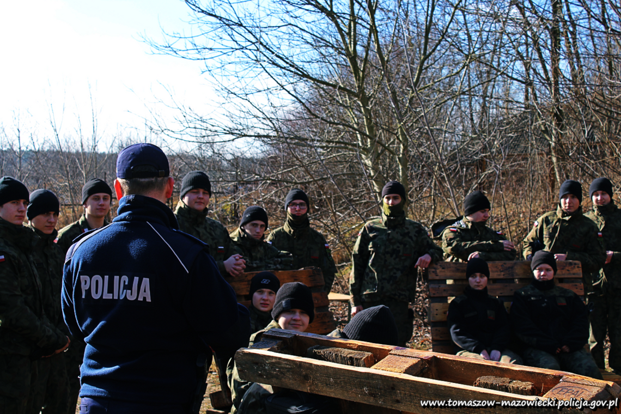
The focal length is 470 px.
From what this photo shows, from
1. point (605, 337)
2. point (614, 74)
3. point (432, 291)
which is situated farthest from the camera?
point (614, 74)

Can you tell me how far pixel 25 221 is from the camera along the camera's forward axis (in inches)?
369

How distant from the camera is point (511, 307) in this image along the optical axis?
513cm

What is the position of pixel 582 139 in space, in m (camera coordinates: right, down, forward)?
(5.64, -1.40, 9.78)

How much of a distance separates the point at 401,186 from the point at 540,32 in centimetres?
539

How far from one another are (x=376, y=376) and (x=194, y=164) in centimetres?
985

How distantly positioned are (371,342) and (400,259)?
2.96m

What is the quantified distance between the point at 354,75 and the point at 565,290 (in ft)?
19.5

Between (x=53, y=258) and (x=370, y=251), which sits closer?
(x=53, y=258)

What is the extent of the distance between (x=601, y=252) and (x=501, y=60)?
4766mm

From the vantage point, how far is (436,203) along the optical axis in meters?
9.63

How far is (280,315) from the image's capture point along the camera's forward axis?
380cm

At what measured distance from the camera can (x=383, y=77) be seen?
8.25 metres

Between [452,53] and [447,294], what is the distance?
5.97 m

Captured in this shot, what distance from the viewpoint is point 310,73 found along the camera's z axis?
948 cm

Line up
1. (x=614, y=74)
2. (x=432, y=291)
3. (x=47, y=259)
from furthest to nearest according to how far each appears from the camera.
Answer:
(x=614, y=74), (x=432, y=291), (x=47, y=259)

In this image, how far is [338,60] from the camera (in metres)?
9.79

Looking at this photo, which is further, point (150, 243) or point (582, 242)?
point (582, 242)

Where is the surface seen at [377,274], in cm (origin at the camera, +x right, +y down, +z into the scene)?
(80, 80, 563)

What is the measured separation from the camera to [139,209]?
7.22 feet

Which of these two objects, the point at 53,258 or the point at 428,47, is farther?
the point at 428,47

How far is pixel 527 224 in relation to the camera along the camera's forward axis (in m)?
8.77

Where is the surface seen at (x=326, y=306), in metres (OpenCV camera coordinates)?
(0.17, 1.12, 5.30)
